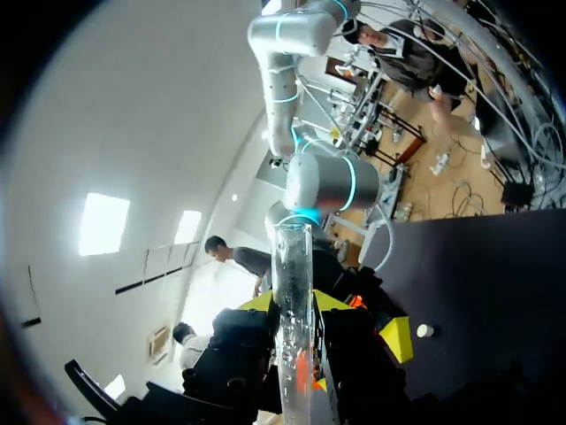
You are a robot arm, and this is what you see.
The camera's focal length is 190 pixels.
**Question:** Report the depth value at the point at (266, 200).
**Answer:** Around 531.5 centimeters.

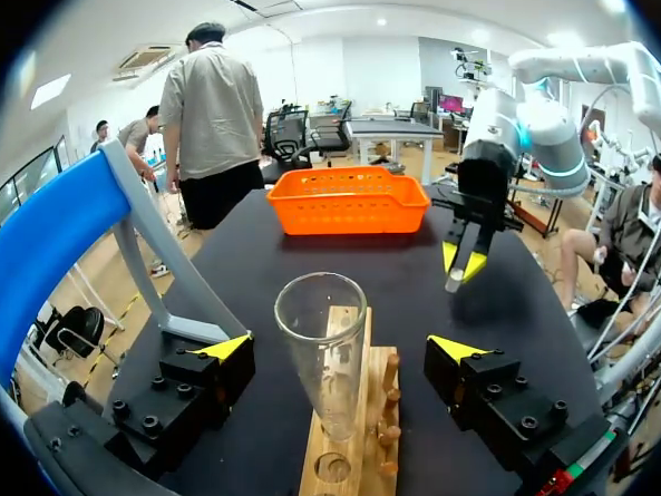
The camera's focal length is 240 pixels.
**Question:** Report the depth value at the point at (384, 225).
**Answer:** Around 42.4 centimeters.

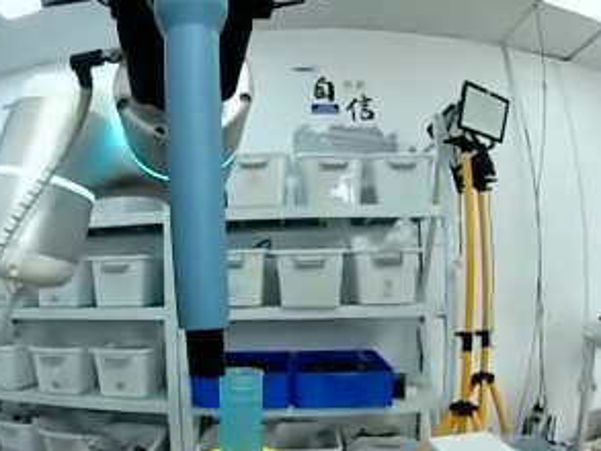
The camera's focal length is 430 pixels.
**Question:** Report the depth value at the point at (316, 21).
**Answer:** Around 246.5 centimeters.

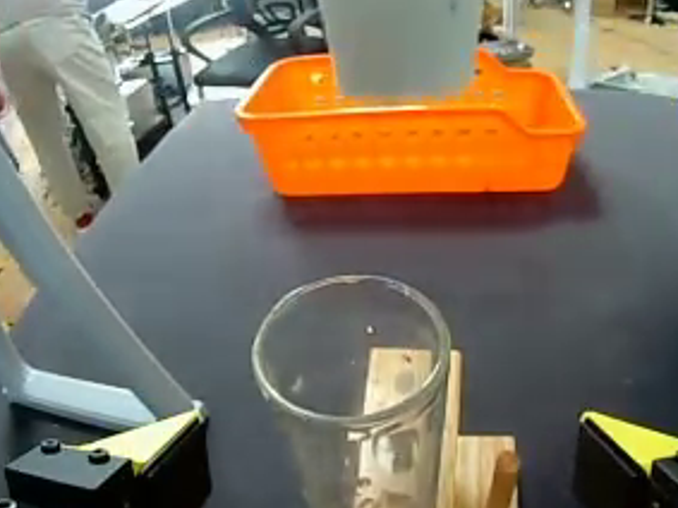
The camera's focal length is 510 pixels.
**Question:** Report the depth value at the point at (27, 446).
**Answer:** Around 28.0 centimeters.

